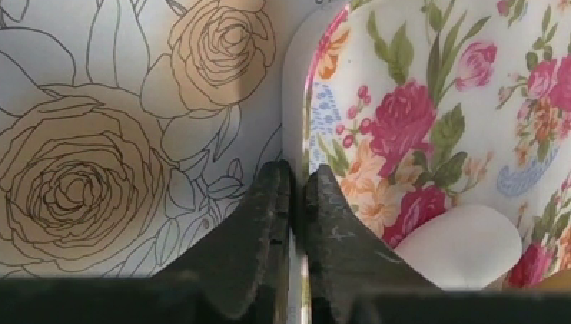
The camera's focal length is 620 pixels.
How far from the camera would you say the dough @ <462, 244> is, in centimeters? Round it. Around 19 centimetres.
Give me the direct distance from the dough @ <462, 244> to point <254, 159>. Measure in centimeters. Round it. approx 8 centimetres
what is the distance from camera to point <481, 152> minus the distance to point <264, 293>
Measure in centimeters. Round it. Point <481, 152> sits 13 centimetres further back.
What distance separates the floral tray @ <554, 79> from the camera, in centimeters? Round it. 22 centimetres, roughly.
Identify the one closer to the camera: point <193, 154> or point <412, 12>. Point <193, 154>, I think.
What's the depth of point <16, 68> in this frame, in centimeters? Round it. About 11 centimetres from the camera.
